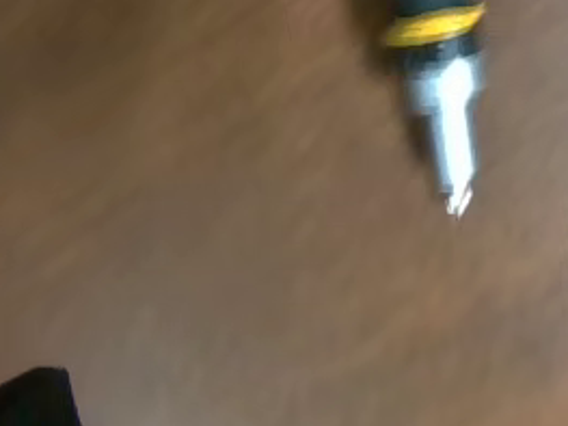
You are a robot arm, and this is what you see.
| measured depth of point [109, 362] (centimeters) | 25 |
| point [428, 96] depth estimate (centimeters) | 18 |
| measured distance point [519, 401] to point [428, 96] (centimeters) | 11 |
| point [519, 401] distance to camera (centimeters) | 23 |
